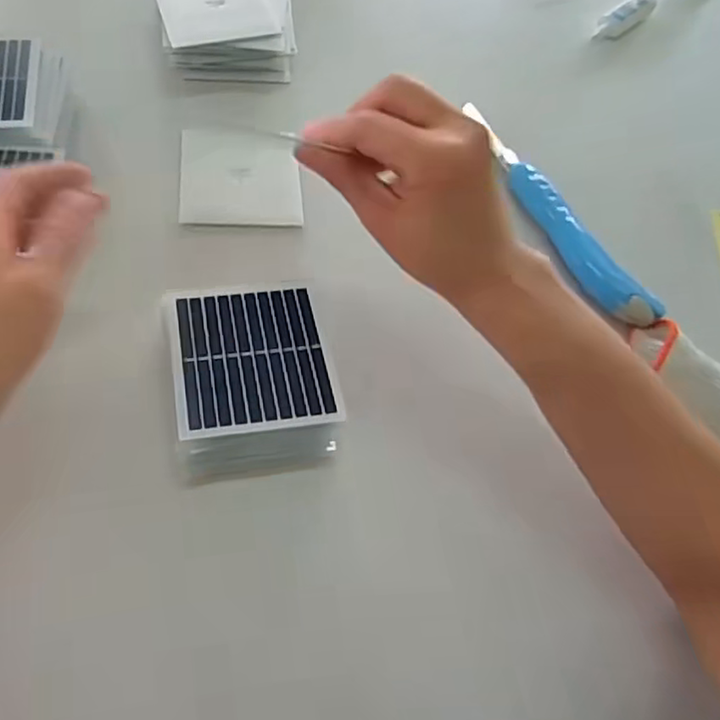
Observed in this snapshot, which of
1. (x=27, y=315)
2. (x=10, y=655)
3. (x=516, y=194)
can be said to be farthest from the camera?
(x=516, y=194)

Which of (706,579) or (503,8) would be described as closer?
(706,579)

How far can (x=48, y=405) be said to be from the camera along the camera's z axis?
35.7cm

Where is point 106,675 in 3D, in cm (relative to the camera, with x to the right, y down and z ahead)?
(-14.1, 16.6, 36.0)

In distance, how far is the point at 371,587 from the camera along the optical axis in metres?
0.40

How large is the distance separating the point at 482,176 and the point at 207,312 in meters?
0.17

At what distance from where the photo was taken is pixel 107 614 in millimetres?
367

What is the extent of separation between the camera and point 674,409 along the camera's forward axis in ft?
1.07

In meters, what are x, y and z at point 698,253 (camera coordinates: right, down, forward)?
(0.246, -0.087, 0.522)

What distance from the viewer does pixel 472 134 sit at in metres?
0.28

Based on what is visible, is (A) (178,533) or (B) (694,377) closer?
(A) (178,533)

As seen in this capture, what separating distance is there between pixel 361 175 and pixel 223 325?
0.391 feet

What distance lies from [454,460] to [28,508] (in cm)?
24.3

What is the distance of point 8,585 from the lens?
334mm

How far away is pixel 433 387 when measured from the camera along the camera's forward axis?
15.78 inches

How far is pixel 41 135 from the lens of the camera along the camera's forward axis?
14.41 inches

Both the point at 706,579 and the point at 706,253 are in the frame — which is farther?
the point at 706,253

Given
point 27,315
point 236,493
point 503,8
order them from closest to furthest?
point 27,315, point 236,493, point 503,8

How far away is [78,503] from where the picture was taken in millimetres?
365

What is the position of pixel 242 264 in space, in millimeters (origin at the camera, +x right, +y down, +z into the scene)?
(-81, -67, 419)

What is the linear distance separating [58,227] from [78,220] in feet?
0.04

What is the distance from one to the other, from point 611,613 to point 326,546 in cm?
14.8

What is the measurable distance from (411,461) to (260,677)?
0.15 meters
